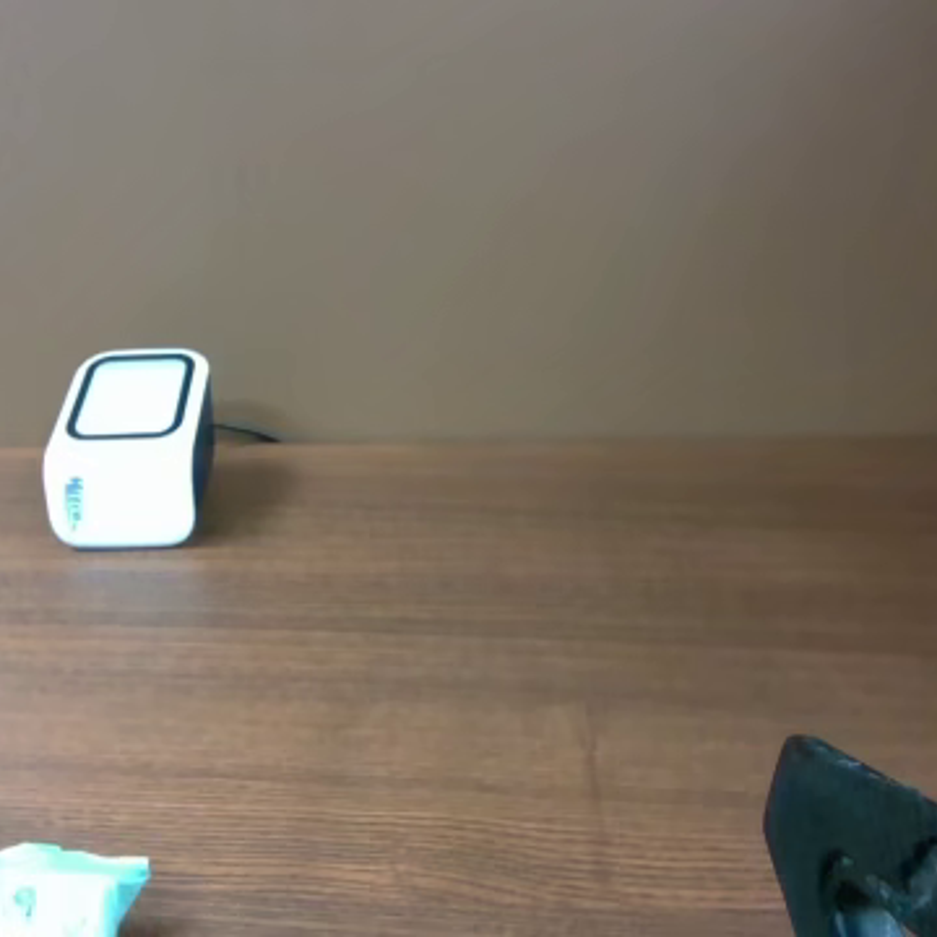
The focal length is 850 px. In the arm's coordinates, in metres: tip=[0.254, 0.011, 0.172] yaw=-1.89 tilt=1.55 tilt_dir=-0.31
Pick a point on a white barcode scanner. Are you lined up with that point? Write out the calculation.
White barcode scanner: at (128, 451)
Where the gripper would land if lowered vertically: below the picture
Error right in the picture ≈ -0.145 m
Error up in the picture ≈ 0.377 m
Picture right, in the arm's axes = (cos(yaw), sin(yaw)) = (cos(-1.89), sin(-1.89)) = (-0.314, -0.949)
Picture up, in the arm's axes = (-sin(yaw), cos(yaw)) = (0.949, -0.314)
Move = error right · picture right + error up · picture up = -0.145 · (-0.314, -0.949) + 0.377 · (0.949, -0.314) = (0.403, 0.019) m
Goal = tip + move = (0.254, 0.011) + (0.403, 0.019) = (0.657, 0.030) m
Length of the move = √(0.403² + 0.019²) = 0.403 m
Lined up (within 0.02 m)? 0.403 ≥ 0.02, so no
